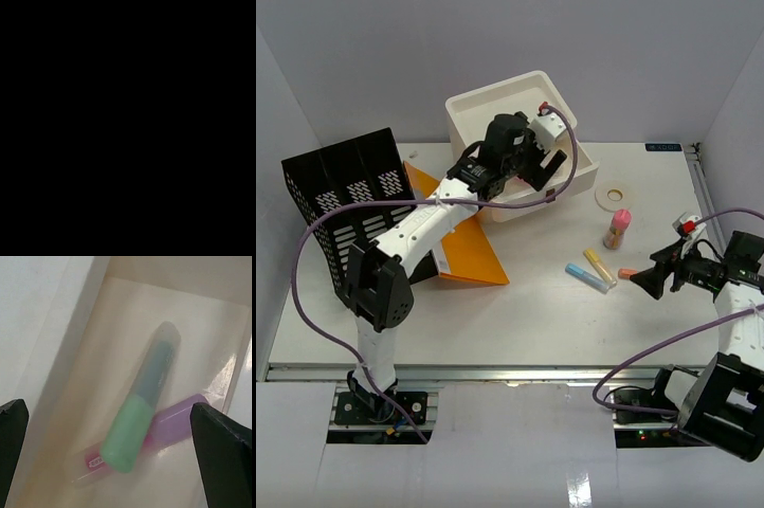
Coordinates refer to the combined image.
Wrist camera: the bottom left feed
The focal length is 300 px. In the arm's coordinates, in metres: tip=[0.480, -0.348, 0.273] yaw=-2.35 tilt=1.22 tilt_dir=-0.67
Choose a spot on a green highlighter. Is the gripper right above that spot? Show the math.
Green highlighter: pixel (143, 410)
Where the gripper would land: (138, 428)
Gap right in the picture ≈ 0.004 m
Gap up in the picture ≈ 0.013 m
Picture right, in the arm's axes = (cos(yaw), sin(yaw)) = (cos(-2.35), sin(-2.35)) = (-0.703, -0.711)
Picture up, in the arm's axes = (-sin(yaw), cos(yaw)) = (0.711, -0.703)
Move = gap right * picture right + gap up * picture up = 0.004 * (-0.703, -0.711) + 0.013 * (0.711, -0.703) = (0.006, -0.012) m
Goal = tip + move = (0.480, -0.348) + (0.006, -0.012) = (0.486, -0.360) m
Length of the move = sqrt(0.006^2 + (-0.012)^2) = 0.013 m
Lined up (within 0.02 m)? 0.013 < 0.02, so yes
